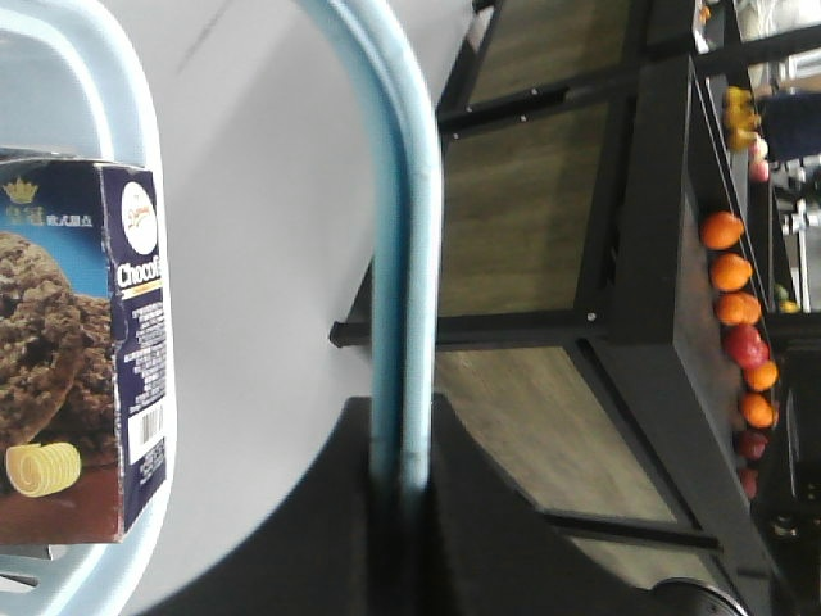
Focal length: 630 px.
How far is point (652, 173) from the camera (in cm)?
120.8
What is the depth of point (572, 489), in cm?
177.9
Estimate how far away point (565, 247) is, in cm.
128.2
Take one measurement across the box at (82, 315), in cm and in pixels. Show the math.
Actual size: about 12.1 cm
Endpoints: (82, 161), (82, 542)
Size in pixels = 542 - 161 = 381 px
